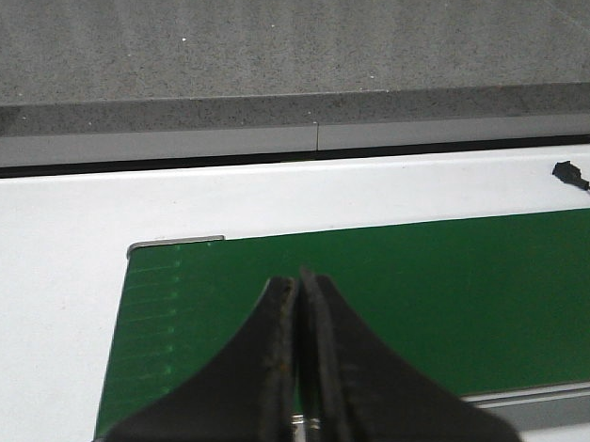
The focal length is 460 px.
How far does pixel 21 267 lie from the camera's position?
0.46 m

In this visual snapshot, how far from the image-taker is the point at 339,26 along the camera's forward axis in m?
0.64

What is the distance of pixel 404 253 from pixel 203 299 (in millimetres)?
163

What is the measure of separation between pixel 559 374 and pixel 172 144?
443 mm

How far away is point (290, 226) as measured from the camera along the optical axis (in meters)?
0.50

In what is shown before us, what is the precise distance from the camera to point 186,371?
308mm

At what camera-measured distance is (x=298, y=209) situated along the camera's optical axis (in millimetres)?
515

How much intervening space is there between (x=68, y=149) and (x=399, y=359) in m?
0.55

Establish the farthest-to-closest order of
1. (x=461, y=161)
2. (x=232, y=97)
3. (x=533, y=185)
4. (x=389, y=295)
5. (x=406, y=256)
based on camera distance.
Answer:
1. (x=461, y=161)
2. (x=533, y=185)
3. (x=232, y=97)
4. (x=406, y=256)
5. (x=389, y=295)

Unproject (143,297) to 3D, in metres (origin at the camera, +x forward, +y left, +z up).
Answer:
(0.350, 0.113, -0.057)

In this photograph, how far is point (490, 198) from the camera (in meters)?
0.52

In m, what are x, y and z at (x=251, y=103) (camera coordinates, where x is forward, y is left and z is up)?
(0.511, 0.048, 0.131)

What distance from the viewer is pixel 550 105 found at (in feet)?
1.79

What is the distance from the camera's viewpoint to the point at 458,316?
0.34 metres

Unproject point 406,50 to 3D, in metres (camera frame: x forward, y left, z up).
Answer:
(0.580, -0.141, 0.217)

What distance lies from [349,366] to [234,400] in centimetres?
2.1

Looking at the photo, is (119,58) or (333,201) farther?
(119,58)

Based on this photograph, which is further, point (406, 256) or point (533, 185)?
point (533, 185)

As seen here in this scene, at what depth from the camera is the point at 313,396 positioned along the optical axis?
0.10 m

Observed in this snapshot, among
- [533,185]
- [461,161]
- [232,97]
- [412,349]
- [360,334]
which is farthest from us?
[461,161]

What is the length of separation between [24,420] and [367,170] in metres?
0.41

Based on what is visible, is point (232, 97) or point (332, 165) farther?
point (332, 165)

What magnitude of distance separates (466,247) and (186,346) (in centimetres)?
23.2
